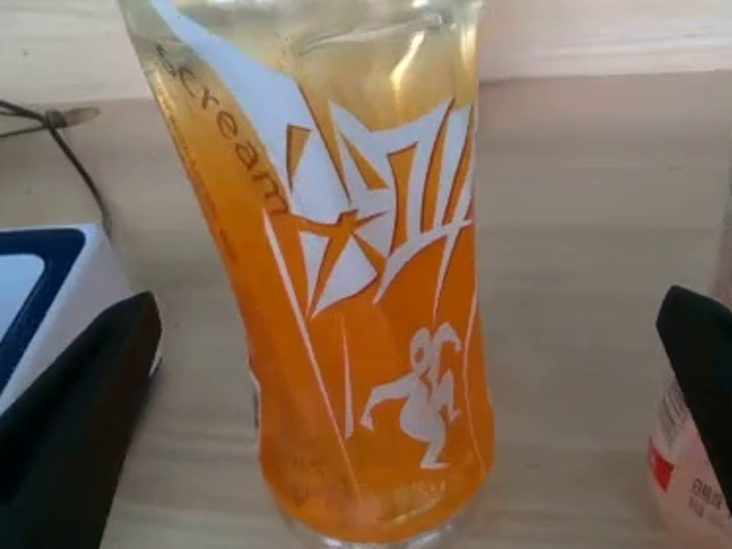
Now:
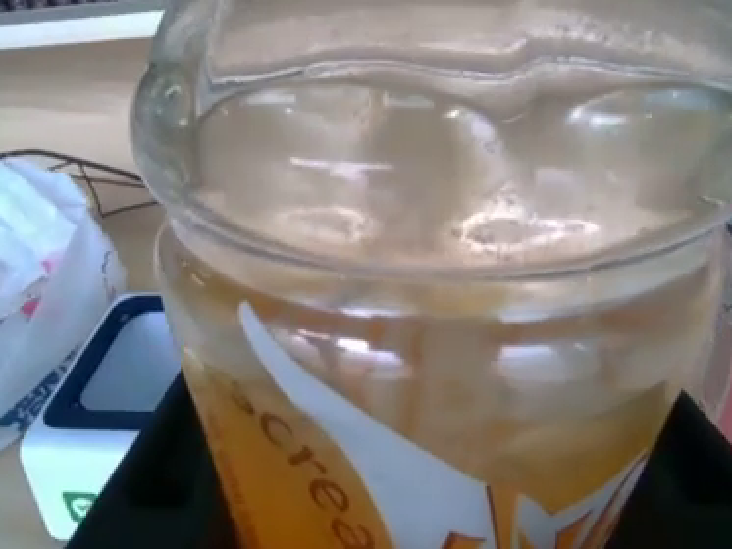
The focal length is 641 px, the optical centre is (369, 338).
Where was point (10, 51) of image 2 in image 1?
out of view
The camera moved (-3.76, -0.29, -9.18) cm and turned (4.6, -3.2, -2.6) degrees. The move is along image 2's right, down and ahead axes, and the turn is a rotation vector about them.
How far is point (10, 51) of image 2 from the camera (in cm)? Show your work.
In image 1: out of view, so can't triangulate
Estimated depth ~ 68.0 cm
